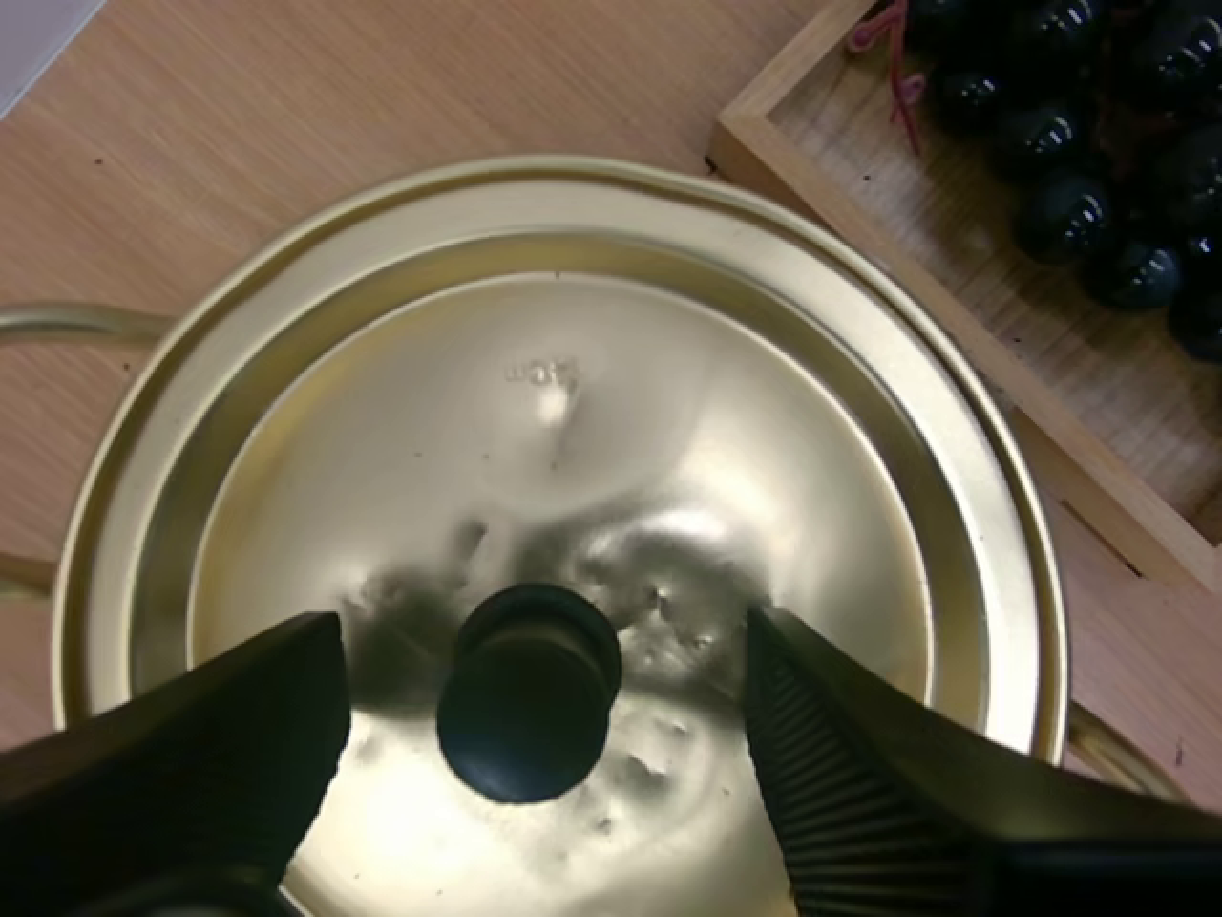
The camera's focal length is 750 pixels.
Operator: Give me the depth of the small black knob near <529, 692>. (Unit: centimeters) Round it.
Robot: 11 centimeters
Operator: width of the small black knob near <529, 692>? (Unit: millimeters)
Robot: 24 millimeters
